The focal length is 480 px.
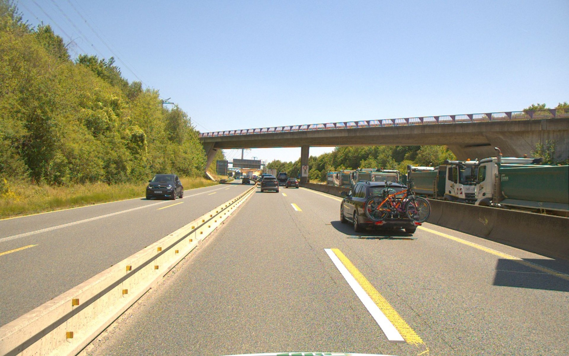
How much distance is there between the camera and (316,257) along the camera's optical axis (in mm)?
9344

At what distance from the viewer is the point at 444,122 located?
62024 mm

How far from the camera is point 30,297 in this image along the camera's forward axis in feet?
19.6

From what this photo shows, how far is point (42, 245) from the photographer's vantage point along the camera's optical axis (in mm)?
10295

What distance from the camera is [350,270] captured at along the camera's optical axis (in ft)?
26.3

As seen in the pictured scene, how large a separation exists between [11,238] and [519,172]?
1760 centimetres

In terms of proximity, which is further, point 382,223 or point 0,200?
point 0,200

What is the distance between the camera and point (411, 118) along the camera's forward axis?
66189mm

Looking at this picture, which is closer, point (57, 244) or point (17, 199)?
point (57, 244)

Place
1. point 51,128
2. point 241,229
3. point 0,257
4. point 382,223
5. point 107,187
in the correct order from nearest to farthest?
point 0,257
point 382,223
point 241,229
point 51,128
point 107,187

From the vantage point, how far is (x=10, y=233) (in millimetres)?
12383

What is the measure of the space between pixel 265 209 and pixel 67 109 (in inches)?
755

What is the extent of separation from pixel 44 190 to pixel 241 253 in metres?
19.1

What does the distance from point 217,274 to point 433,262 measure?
3.98 meters

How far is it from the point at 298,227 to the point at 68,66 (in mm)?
36201

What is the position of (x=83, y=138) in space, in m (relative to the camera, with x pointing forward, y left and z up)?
(36.00, 15.45, 2.63)

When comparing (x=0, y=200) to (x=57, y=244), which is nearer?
(x=57, y=244)

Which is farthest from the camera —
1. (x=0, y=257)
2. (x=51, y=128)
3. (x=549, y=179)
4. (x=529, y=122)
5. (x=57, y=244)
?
(x=529, y=122)

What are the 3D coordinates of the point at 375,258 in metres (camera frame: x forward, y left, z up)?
(9.11, -1.65, -1.52)

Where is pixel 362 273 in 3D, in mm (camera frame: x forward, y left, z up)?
(7688, -1175, -1510)

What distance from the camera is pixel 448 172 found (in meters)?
26.1

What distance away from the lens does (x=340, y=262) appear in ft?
28.6

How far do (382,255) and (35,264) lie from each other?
6.36 m
